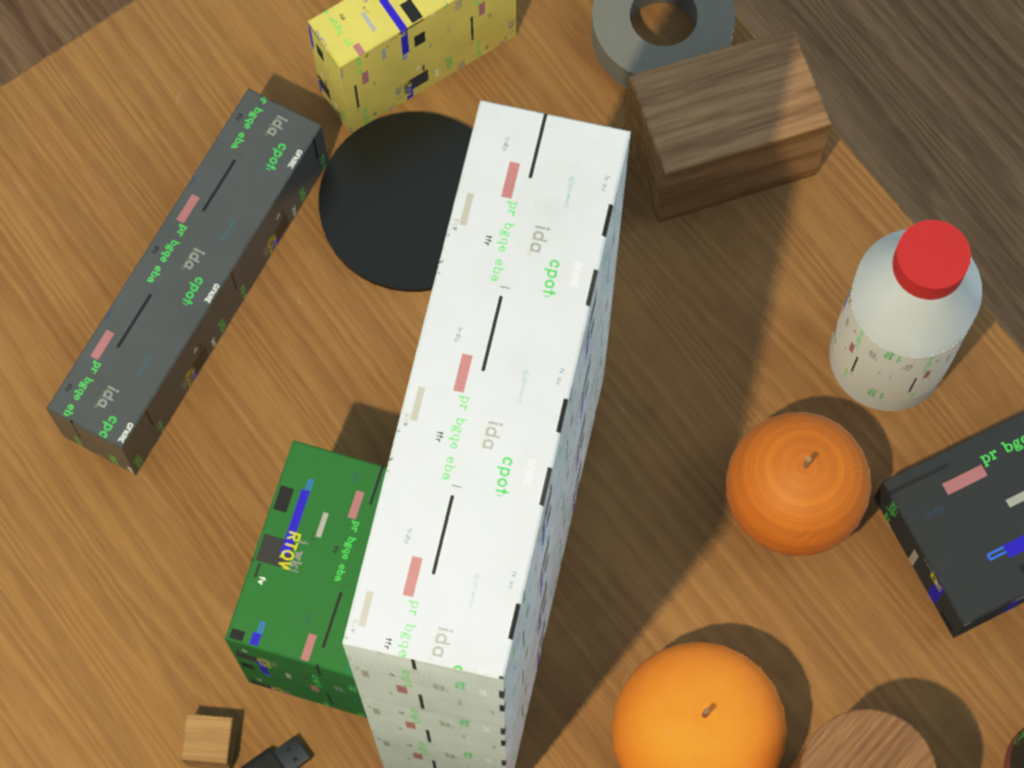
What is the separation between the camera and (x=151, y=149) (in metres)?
1.137

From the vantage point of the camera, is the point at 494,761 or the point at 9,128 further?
the point at 9,128

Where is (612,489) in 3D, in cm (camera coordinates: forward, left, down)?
(108.6, -4.5, 4.7)

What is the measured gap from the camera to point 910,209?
200.5cm

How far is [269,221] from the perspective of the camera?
1090 mm

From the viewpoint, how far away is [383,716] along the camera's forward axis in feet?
2.965

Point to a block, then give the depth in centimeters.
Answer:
[725,124], 107.5 centimeters

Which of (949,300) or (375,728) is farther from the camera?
(949,300)

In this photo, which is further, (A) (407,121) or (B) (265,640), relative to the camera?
(A) (407,121)

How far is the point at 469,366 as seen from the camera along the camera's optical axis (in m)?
0.813

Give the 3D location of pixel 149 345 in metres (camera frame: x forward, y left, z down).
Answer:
(1.061, 0.159, -0.017)

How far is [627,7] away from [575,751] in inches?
13.72

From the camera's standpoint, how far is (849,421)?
43.11 inches

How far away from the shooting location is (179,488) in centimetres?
108.6

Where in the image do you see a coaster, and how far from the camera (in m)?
(394, 197), 1.125 m

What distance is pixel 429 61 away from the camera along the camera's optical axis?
1121 millimetres

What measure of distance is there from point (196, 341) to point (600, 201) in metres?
0.300

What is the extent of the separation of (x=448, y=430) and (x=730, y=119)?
1.060 feet

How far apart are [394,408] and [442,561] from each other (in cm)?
31.0
